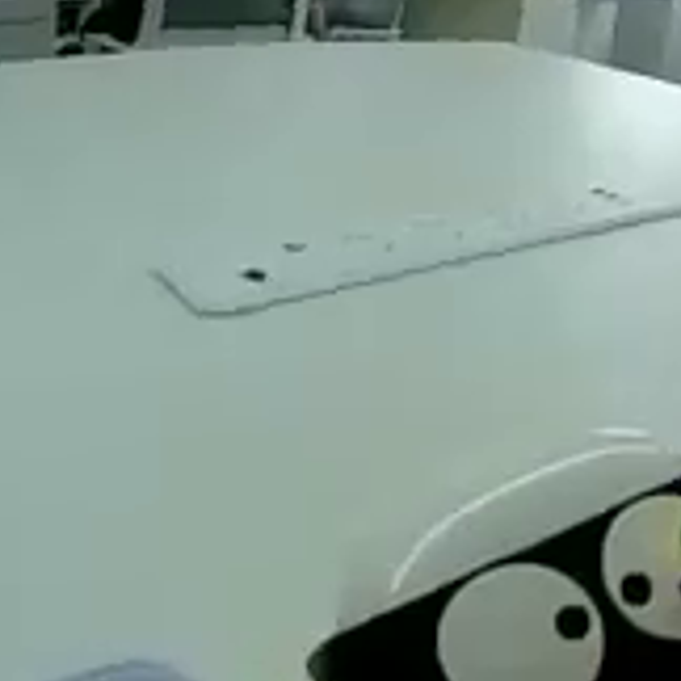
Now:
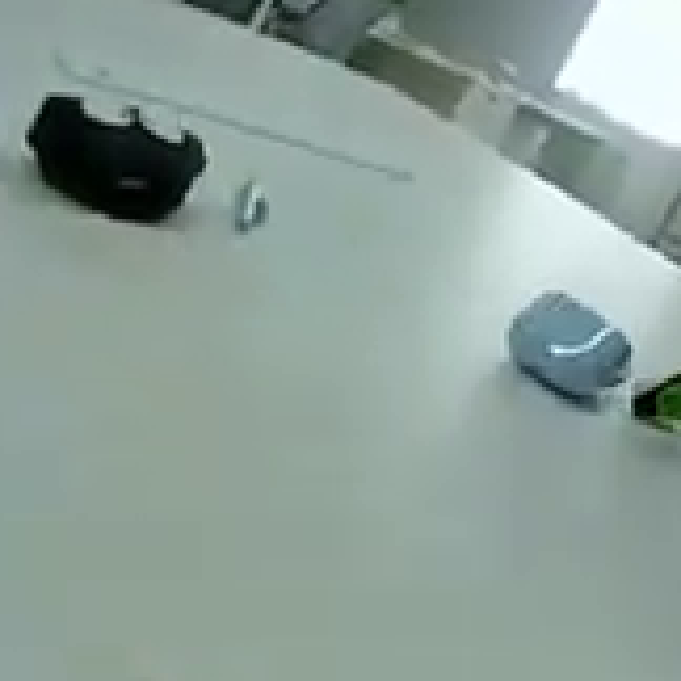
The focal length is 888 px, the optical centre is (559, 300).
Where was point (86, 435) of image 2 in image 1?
out of view
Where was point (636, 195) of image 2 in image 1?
out of view
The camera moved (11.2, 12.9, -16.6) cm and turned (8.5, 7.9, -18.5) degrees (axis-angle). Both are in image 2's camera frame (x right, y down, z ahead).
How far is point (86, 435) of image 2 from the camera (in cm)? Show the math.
In image 1: out of view, so can't triangulate
Estimated depth ~ 17.6 cm
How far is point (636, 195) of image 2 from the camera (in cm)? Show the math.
In image 1: out of view, so can't triangulate
Estimated depth ~ 536.4 cm
